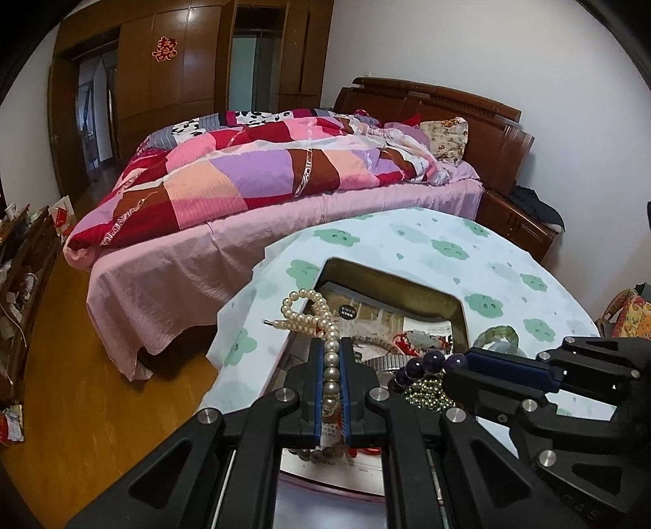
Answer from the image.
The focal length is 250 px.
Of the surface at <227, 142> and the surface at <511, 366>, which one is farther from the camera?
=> The surface at <227, 142>.
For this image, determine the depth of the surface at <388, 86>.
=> About 1732 millimeters.
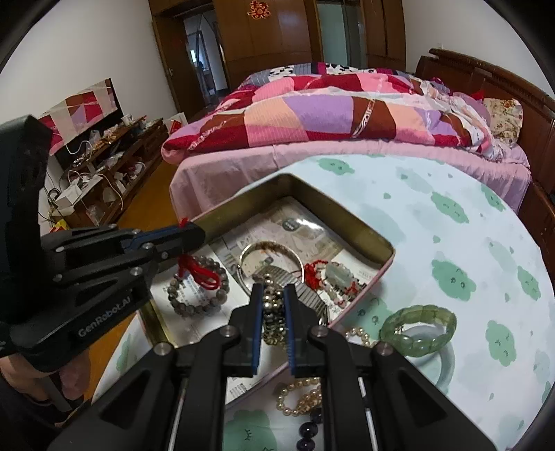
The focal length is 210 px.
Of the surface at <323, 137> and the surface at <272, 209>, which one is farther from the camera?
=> The surface at <323, 137>.
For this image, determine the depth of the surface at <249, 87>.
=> About 1189 millimeters.
